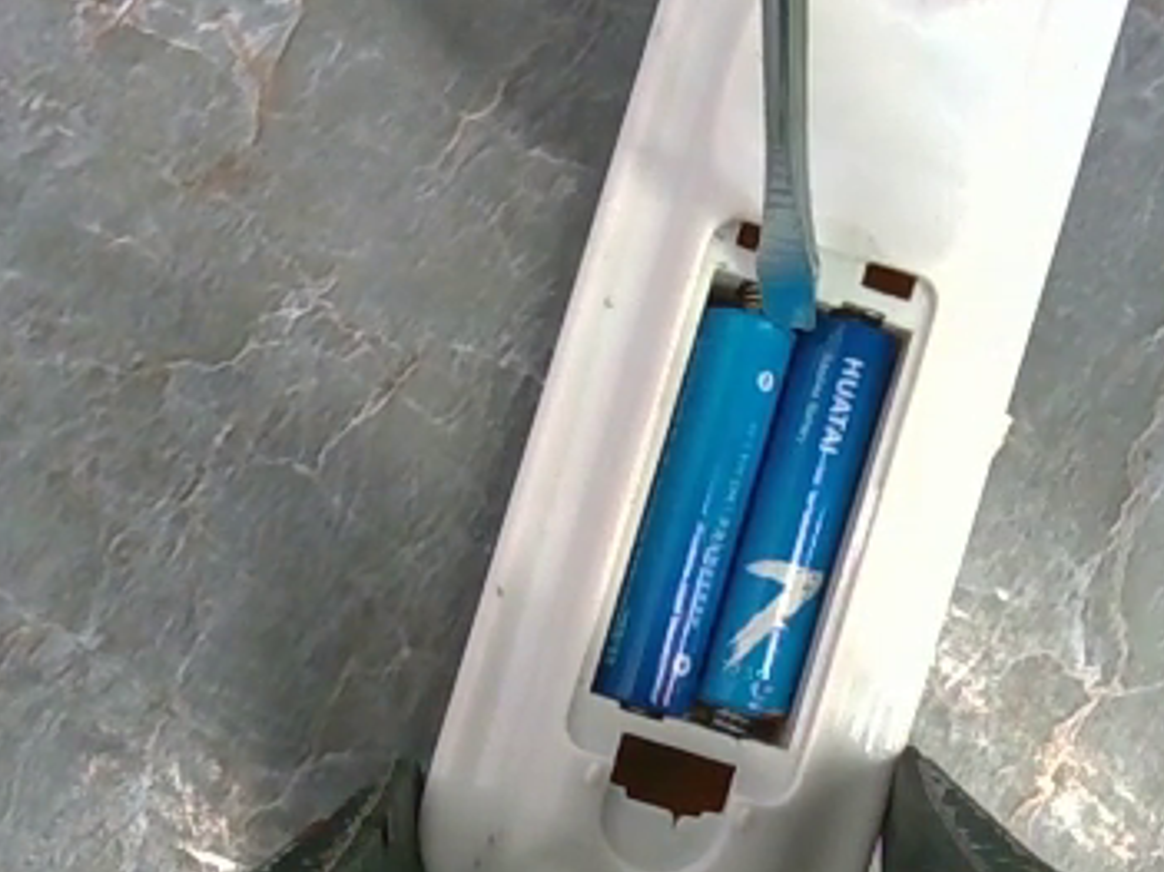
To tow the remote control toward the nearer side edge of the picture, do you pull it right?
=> Yes
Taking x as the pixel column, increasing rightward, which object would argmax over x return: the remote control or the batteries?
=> The remote control
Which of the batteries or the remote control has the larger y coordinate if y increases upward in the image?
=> The remote control
